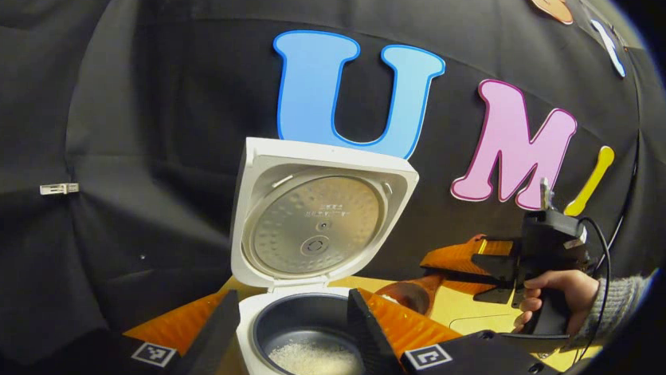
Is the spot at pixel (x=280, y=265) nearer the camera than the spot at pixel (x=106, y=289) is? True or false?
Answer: True
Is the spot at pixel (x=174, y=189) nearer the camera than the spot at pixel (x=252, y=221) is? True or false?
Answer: False
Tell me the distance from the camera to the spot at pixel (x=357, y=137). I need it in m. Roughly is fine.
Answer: About 0.49 m
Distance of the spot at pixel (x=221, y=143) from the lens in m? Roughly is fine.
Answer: About 0.49 m
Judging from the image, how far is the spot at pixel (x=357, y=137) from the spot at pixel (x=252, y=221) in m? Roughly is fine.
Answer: About 0.30 m
